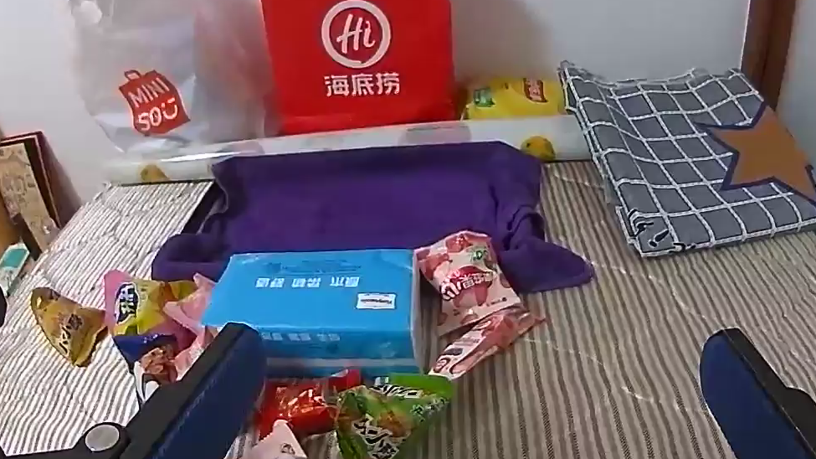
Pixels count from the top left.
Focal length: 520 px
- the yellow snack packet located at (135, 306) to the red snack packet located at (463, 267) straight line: 26.0 cm
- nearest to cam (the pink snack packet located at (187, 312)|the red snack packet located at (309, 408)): the red snack packet
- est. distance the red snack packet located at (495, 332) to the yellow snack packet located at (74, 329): 36.6 cm
